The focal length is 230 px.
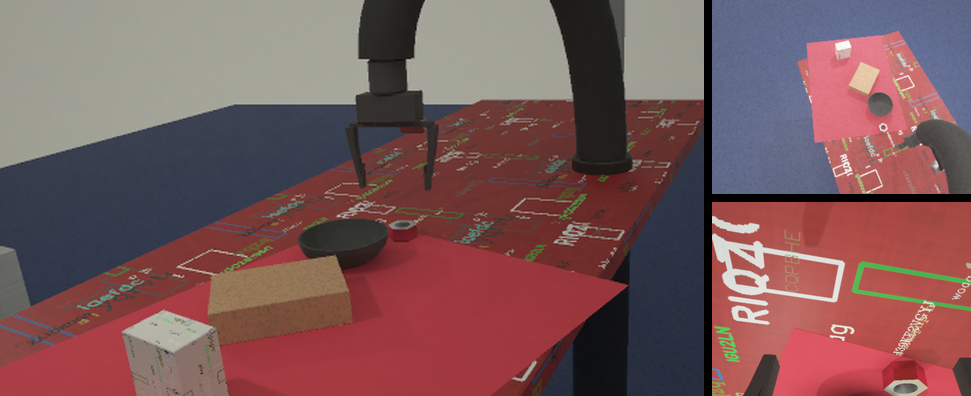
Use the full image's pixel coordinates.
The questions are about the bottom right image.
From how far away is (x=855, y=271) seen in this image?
12.5 cm

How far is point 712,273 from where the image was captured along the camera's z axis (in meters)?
0.132

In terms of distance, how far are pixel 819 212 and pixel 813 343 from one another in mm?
105

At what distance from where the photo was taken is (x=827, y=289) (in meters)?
0.136

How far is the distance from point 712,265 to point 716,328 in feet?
0.200

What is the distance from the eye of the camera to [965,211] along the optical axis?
0.098 metres

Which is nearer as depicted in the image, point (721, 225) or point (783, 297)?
point (721, 225)

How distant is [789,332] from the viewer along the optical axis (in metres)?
0.168

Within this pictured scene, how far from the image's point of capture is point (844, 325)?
159 mm

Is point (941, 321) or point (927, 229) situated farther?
point (941, 321)

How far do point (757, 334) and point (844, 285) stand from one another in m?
0.082

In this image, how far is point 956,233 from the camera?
0.106 m

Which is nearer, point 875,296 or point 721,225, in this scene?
point 721,225

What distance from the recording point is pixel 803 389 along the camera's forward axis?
0.777 feet

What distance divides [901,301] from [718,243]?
0.348 feet

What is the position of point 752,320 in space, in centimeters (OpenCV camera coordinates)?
(-6.1, 1.5, 16.0)

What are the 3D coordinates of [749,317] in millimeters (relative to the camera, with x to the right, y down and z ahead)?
(-62, 12, 158)

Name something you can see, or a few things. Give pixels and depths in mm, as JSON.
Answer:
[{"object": "nut", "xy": [903, 375], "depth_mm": 180}]
